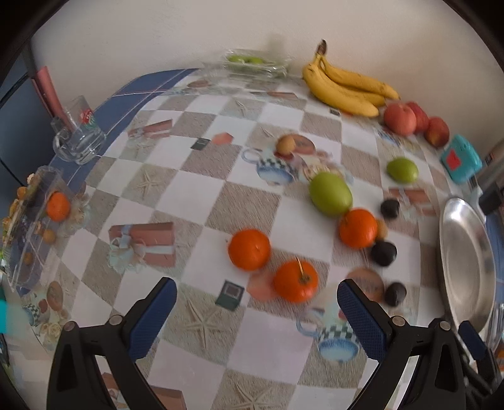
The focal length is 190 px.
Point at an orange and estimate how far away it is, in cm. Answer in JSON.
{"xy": [249, 249], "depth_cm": 15.3}
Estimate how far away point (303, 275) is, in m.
0.142
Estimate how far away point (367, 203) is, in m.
0.209
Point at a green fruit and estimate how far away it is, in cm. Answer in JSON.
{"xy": [329, 192], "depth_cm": 17.6}
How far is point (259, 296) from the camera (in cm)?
16.3
